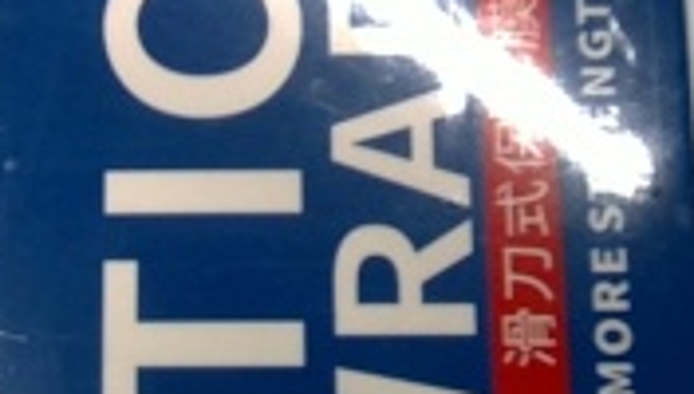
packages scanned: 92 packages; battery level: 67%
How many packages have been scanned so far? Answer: So far, 92 packages have been scanned.
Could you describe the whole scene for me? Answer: A glossy blue package fills nearly the whole view, with its printing running sideways up the picture. Big pale letters, a red band with white Chinese characters and smaller English wording can be seen, though parts are cut off. A bright glare near the upper right hides some of the text.
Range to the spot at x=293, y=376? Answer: 6.4 centimeters.
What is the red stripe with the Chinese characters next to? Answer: The red stripe is between two lines of large pale lettering on one side and smaller English wording on the other.
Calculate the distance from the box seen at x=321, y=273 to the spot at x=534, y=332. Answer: Around 1.7 centimeters, point to point.
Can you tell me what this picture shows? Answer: It is a close-up of shiny blue packaging, turned on its side, with large pale letters and a red stripe of Chinese characters.
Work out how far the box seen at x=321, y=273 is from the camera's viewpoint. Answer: About 6.6 centimeters.
